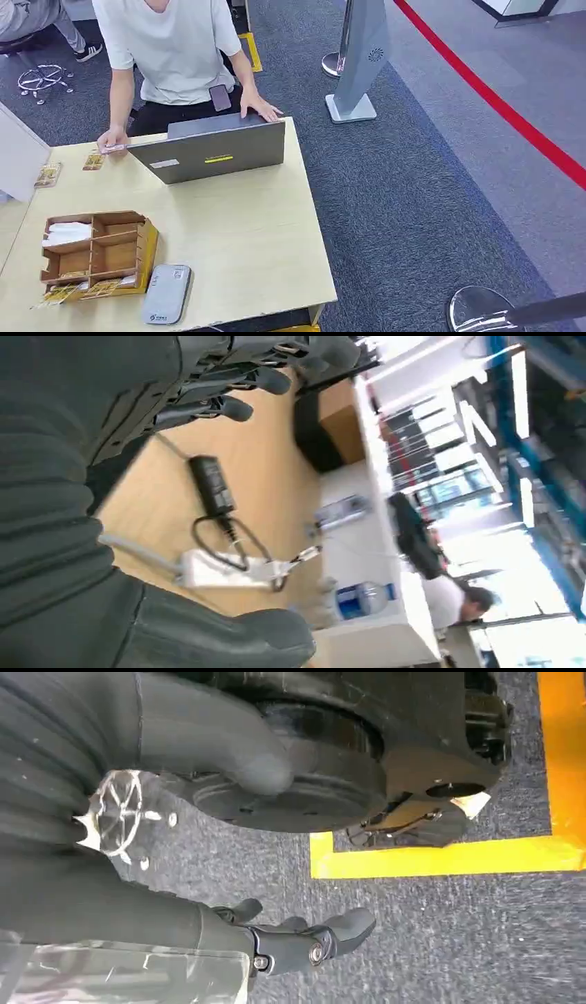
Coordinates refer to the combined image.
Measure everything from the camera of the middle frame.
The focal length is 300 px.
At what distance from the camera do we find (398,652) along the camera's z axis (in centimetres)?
57.8

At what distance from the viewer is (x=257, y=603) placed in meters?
0.549

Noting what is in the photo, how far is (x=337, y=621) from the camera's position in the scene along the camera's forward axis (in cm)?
57.1

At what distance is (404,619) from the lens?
1.649ft

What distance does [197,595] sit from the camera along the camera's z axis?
1.392 feet

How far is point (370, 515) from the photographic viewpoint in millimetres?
936

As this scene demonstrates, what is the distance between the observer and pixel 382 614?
0.554 metres
